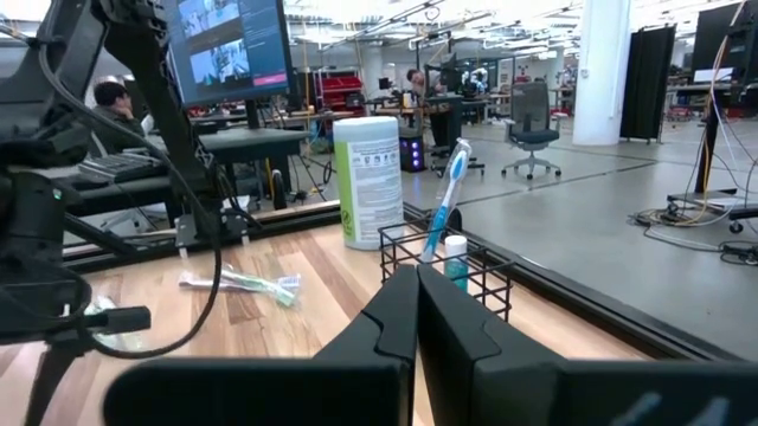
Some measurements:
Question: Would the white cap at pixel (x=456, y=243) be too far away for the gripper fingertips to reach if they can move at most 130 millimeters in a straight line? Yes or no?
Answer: yes

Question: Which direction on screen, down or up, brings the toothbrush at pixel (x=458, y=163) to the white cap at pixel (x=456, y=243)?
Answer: down

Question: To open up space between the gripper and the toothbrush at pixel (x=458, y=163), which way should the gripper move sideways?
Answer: left

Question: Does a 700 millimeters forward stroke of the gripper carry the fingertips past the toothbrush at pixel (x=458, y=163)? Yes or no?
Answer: yes

